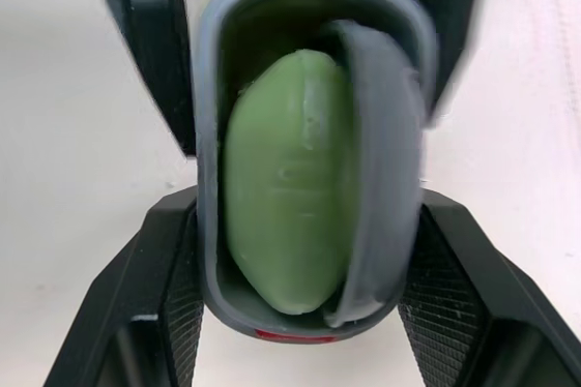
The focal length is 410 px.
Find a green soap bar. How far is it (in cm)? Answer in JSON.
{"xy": [289, 150], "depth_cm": 6.1}
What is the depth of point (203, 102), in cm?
6.8
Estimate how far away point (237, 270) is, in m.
0.075
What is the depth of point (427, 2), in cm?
6.6
